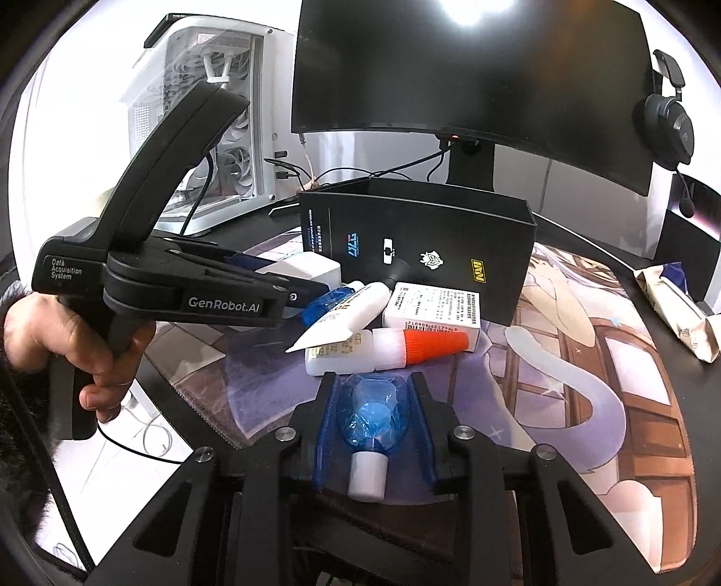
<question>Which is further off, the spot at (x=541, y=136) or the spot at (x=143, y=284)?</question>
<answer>The spot at (x=541, y=136) is more distant.</answer>
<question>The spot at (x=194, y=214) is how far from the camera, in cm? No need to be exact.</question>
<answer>Close to 37 centimeters.</answer>
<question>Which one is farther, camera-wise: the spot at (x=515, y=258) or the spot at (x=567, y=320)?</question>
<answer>Looks like the spot at (x=567, y=320).</answer>
